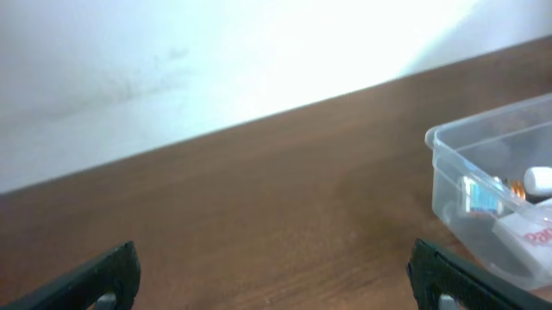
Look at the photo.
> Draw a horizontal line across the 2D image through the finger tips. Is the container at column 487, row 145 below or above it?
above
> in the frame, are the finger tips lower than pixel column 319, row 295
no
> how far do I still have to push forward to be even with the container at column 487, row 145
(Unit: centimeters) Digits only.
20.0
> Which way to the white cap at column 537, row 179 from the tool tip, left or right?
right
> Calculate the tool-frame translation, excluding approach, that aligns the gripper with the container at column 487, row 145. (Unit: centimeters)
22.5 to the right, 4.8 down
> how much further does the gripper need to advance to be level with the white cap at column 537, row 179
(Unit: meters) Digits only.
0.178
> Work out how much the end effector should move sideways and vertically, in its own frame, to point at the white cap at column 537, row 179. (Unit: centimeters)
27.2 to the right, 7.7 down
